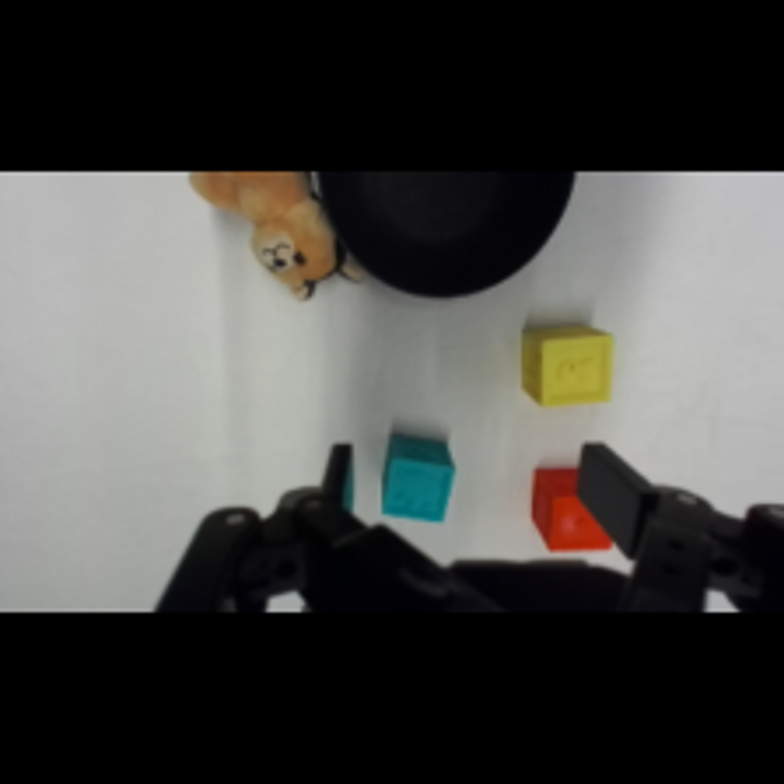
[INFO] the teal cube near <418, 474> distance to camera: 0.369 m
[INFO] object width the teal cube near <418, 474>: 0.055 m
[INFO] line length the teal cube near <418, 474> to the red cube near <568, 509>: 0.136 m
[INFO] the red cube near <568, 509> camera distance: 0.373 m
